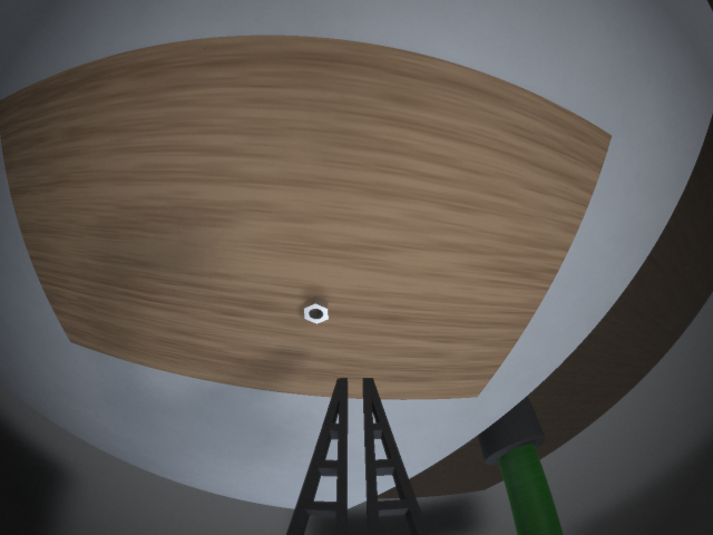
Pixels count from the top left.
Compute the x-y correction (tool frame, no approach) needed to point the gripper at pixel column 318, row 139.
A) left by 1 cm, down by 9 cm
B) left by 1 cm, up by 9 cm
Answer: B
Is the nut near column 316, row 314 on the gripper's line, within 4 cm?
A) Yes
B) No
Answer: A
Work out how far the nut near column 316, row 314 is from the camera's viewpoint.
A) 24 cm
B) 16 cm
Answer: B
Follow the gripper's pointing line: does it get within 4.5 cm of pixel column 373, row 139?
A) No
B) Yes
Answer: A
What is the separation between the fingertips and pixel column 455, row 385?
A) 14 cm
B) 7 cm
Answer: A
